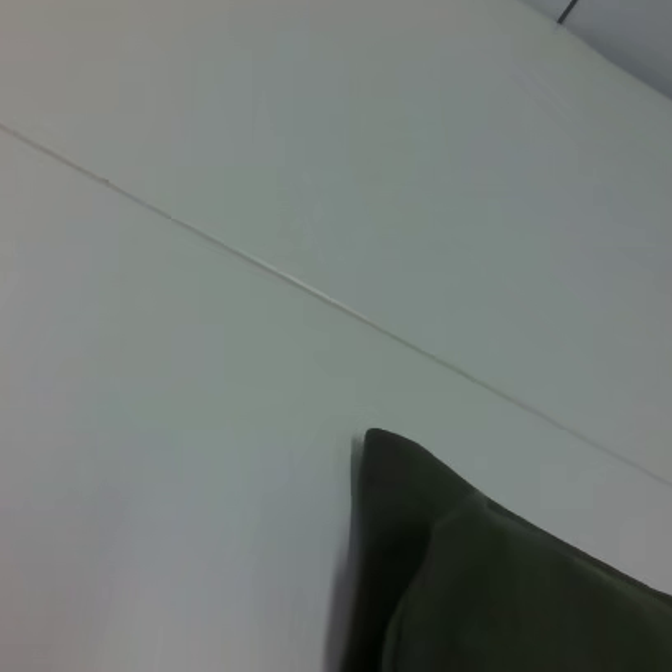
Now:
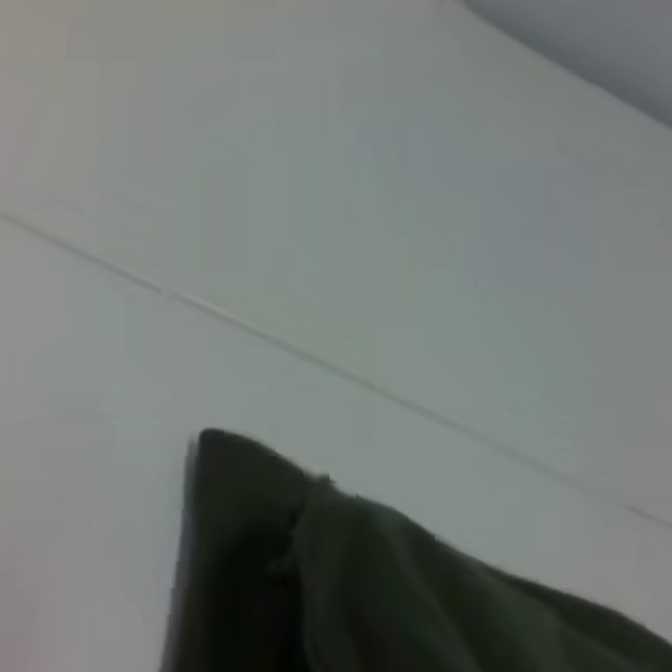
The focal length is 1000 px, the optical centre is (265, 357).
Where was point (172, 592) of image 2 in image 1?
[344, 578]
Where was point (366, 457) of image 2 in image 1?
[509, 468]
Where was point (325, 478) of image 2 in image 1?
[471, 487]
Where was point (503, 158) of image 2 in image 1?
[621, 188]
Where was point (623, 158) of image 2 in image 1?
out of view
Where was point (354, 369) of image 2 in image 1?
[494, 384]
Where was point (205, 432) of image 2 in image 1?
[369, 431]
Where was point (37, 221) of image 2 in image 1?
[205, 228]
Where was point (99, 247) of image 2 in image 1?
[260, 255]
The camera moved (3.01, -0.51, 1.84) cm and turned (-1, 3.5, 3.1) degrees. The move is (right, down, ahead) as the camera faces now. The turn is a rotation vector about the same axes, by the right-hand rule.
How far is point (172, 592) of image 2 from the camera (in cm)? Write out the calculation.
Same point in image 1: (344, 578)
Lens distortion: small
With the camera's turn undone = (344, 578) rotated by (1, -3.5, -3.1) degrees = (294, 556)
Disparity in x = 294 - 172 = 122 px
Pixels from centre = 294 - 265 = 29 px
Depth = (focal length * move right - pixels from centre * move ahead) / disparity = (1000 * 3.01 - 29 * 1.84) / 122 = (3010 - 53.36) / 122 = 2956.64 / 122 = 24.2 cm
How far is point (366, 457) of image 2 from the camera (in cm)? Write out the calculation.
Same point in image 1: (509, 468)
Lens distortion: small
With the camera's turn undone = (509, 468) rotated by (1, -3.5, -3.1) degrees = (450, 438)
Disparity in x = 450 - 366 = 84 px
Pixels from centre = 450 - 265 = 185 px
Depth = (focal length * move right - pixels from centre * move ahead) / disparity = (1000 * 3.01 - 185 * 1.84) / 84 = (3010 - 340.4) / 84 = 2669.6 / 84 = 31.8 cm
